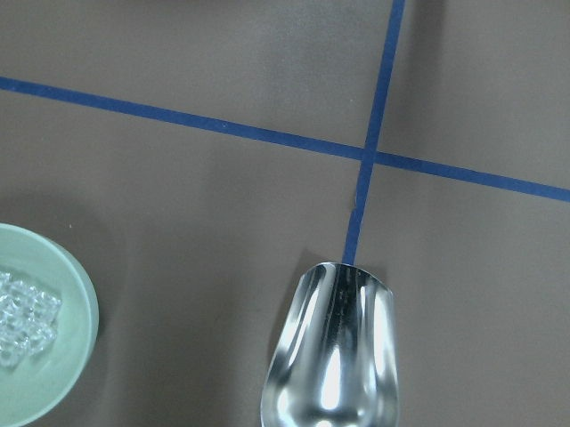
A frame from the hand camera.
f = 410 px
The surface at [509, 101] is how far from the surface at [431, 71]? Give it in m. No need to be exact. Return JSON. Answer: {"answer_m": 0.07}
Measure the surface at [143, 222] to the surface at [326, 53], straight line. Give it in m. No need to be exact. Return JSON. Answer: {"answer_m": 0.20}
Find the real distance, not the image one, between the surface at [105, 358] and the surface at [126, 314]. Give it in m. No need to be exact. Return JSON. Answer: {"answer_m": 0.04}
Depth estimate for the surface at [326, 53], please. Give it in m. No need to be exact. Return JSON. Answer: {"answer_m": 0.34}
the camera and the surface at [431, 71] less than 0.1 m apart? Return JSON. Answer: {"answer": false}
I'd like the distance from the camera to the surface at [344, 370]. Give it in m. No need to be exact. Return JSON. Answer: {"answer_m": 0.30}
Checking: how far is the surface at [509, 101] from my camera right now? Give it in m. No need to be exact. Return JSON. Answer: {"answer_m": 0.34}
